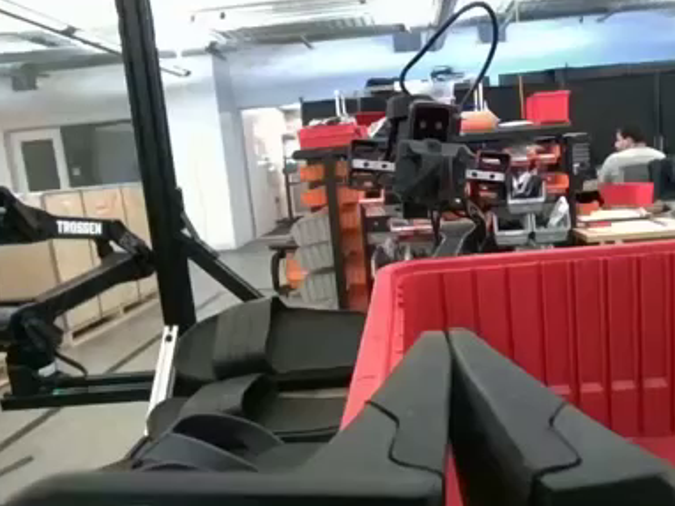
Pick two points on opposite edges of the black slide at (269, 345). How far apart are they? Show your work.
Real span ≈ 10.0 cm
Edge pixels: (268, 298), (271, 377)
Span in the image = √((271 − 268)² + (377 − 298)²) = 79 px
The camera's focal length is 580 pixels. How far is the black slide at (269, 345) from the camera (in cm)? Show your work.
Distance = focal length × real span ÷ span in the image = 580 × 10.0 ÷ 79 = 73.4 cm
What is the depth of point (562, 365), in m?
0.445
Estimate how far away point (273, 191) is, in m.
5.579
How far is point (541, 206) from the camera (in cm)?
237.7
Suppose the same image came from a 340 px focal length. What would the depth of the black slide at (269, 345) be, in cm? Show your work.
Distance = focal length × real span ÷ span in the image = 340 × 10.0 ÷ 79 = 43.0 cm
